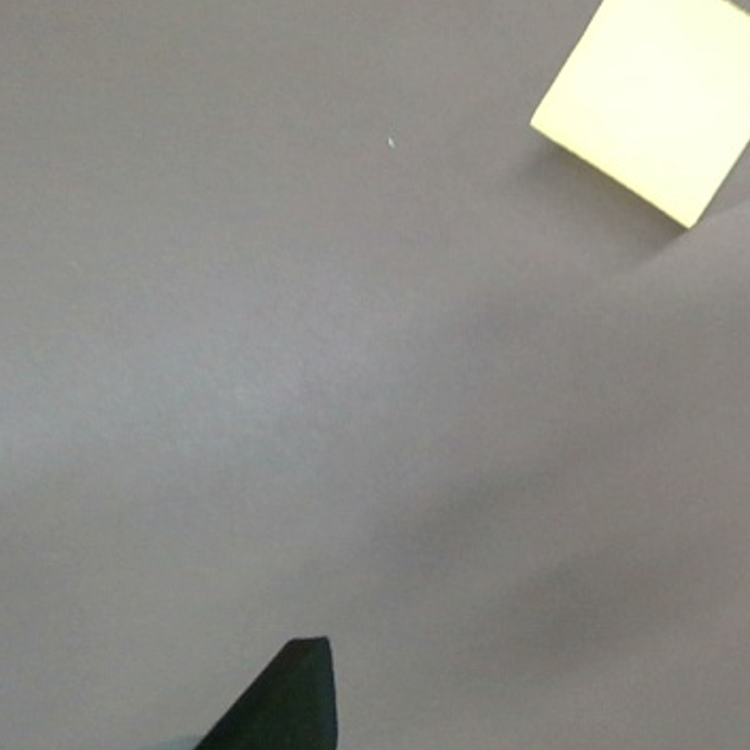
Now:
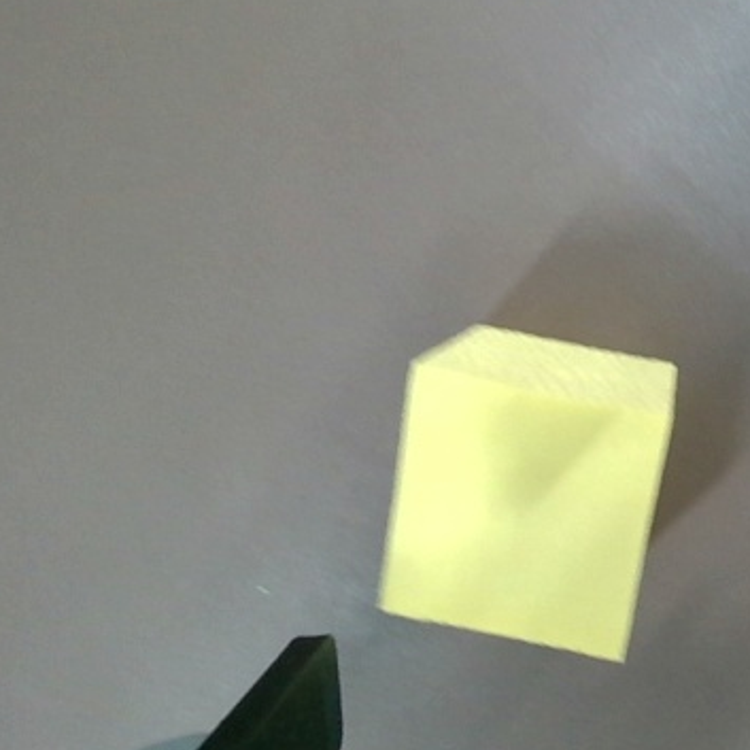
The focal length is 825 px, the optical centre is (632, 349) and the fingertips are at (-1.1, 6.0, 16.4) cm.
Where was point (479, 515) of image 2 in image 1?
[634, 81]
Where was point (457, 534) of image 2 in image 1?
[612, 93]
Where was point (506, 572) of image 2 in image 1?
[635, 130]
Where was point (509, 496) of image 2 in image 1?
[662, 75]
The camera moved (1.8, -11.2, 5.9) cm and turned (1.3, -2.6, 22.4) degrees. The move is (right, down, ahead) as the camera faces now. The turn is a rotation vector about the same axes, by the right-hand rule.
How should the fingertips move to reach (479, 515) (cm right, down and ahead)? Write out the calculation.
In image 1: (634, 81)
Lens distortion: small
Corrected for the turn = (634, 81) rotated by (-1.3, 2.6, -22.4) degrees = (573, 114)
Parallax in y = 114 − 515 = -401 px
Pixels from centre = 114 − 349 = -235 px
Depth = (focal length × move down − pixels from centre × move ahead) / parallax = (825 × (-11.2) − (-235) × 5.9) / (-401) = (-9240 − (-1386.5)) / (-401) = -7853.5 / (-401) = 19.6 cm
Right of the camera = (x − centre x) × depth / focal length = (479 − 632) × 19.6 / 825 = -3.6 cm
Down from the camera = (y − centre y) × depth / focal length = (515 − 349) × 19.6 / 825 = 3.9 cm
Offset = (right, down, depth) − fingertips = (-3.6, 3.9, 19.6) − (-1.1, 6.0, 16.4) = (-2.5, -2.1, 3.2) cm
Is that point where the fingertips would close? no
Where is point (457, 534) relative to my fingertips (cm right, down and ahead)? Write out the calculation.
In image 1: (612, 93)
Lens distortion: small
Corrected for the turn = (612, 93) rotated by (-1.3, 2.6, -22.4) degrees = (557, 133)
Parallax in y = 133 − 534 = -401 px
Pixels from centre = 133 − 349 = -216 px
Depth = (focal length × move down − pixels from centre × move ahead) / parallax = (825 × (-11.2) − (-216) × 5.9) / (-401) = (-9240 − (-1274.4)) / (-401) = -7965.6 / (-401) = 19.9 cm
Right of the camera = (x − centre x) × depth / focal length = (457 − 632) × 19.9 / 825 = -4.2 cm
Down from the camera = (y − centre y) × depth / focal length = (534 − 349) × 19.9 / 825 = 4.5 cm
Offset = (right, down, depth) − fingertips = (-4.2, 4.5, 19.9) − (-1.1, 6.0, 16.4) = (-3.1, -1.5, 3.5) cm
Is that point where the fingertips would close? no
